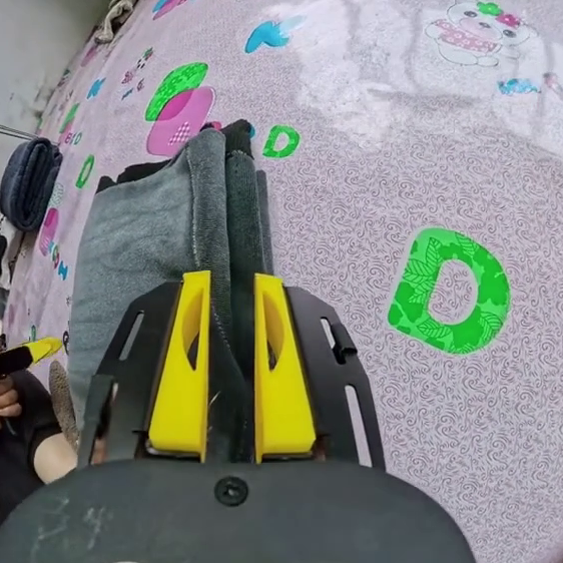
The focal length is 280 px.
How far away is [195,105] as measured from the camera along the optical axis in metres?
0.318

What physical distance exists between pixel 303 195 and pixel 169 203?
11.7 cm

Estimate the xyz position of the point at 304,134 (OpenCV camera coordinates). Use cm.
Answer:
(2.5, -13.3, 23.9)

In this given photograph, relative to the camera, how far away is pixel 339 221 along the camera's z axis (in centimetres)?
21.3

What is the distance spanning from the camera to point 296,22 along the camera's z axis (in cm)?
27.0

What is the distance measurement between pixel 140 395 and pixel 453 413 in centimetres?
18.7

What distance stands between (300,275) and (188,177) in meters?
0.129

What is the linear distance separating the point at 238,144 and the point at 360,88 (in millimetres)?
126

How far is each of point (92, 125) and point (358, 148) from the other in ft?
2.026

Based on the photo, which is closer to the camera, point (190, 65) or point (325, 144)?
point (325, 144)

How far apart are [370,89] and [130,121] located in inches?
15.81

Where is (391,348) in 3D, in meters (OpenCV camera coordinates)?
(0.075, 0.045, 0.184)

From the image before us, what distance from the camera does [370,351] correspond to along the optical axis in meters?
0.189

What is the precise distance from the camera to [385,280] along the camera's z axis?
19.3cm

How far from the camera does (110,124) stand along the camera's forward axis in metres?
0.436

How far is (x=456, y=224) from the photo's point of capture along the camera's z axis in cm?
17.6

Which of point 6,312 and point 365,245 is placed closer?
point 365,245

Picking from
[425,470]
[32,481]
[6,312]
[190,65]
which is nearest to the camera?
[425,470]

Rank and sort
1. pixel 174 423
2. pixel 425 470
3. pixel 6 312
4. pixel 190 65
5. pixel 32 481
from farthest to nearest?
pixel 6 312
pixel 190 65
pixel 32 481
pixel 425 470
pixel 174 423

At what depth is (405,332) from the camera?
0.597ft

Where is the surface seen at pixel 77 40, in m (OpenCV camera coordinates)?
(-0.934, -1.197, 0.810)

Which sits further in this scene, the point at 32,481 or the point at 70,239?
the point at 70,239

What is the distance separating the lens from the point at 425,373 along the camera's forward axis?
0.172m
